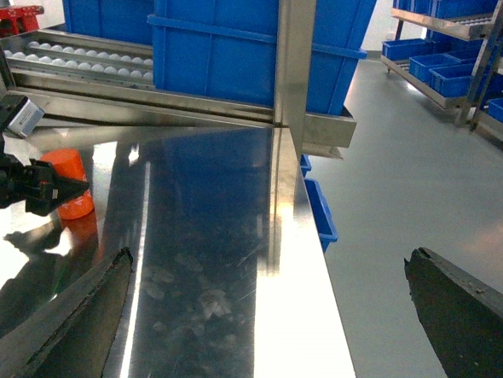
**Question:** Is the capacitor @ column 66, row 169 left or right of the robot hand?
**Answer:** Easy: left.

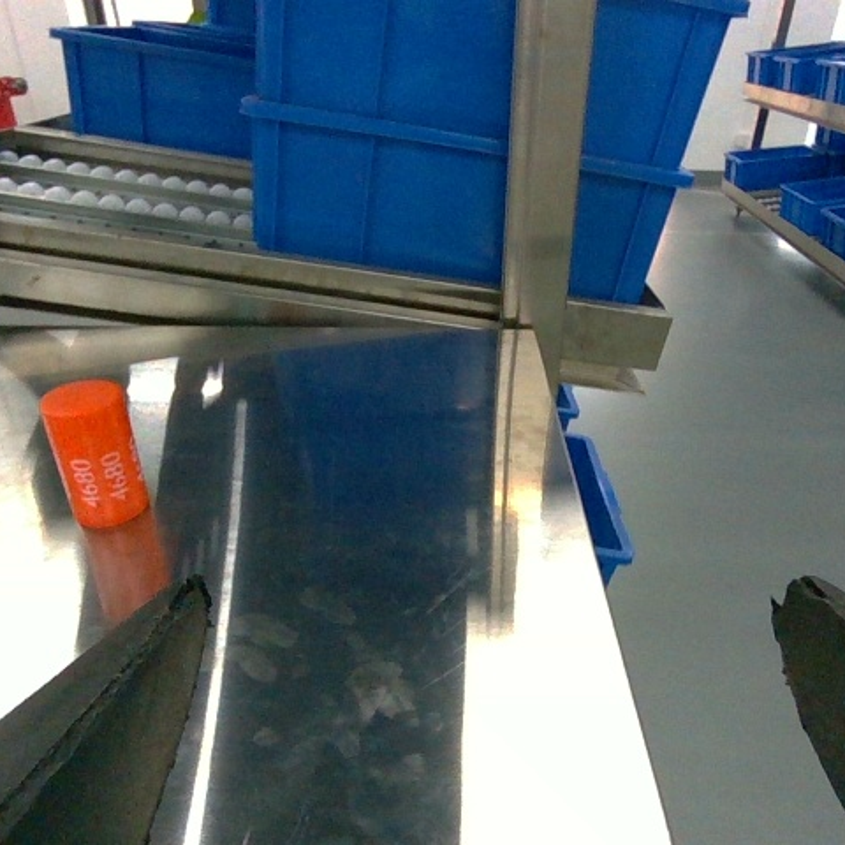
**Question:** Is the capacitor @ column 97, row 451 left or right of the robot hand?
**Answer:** Easy: left.

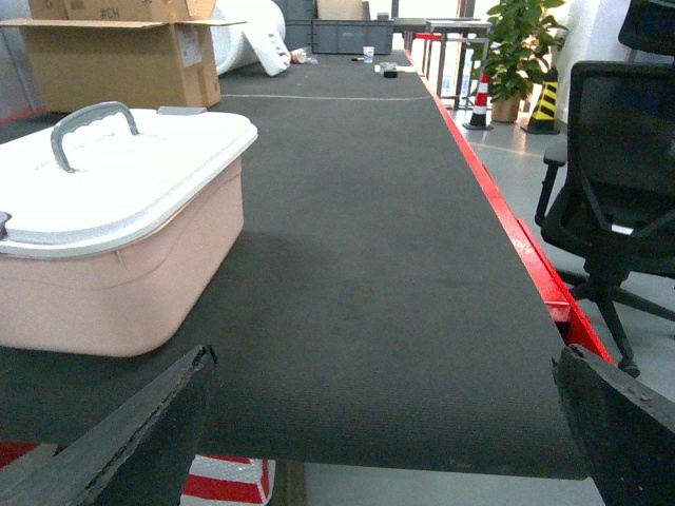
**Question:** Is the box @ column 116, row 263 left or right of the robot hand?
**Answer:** Easy: left.

